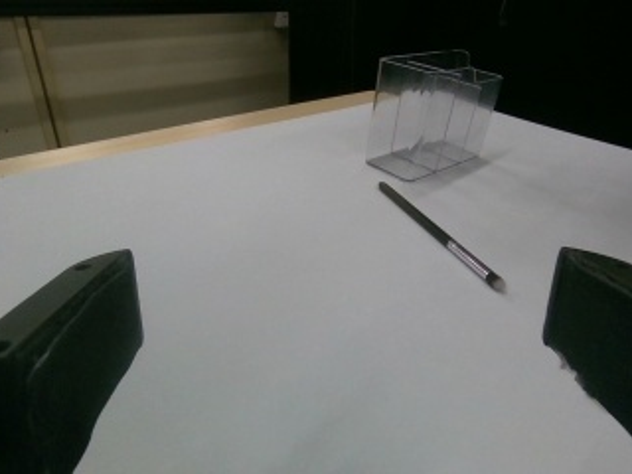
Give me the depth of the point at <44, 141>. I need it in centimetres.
~132.1cm.
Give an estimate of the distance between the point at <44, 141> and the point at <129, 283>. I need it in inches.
~60.0in.
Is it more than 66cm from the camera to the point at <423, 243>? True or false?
False.
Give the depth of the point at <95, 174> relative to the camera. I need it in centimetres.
~36.7cm.
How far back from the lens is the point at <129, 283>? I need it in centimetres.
~8.2cm.
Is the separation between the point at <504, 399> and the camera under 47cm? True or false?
True.
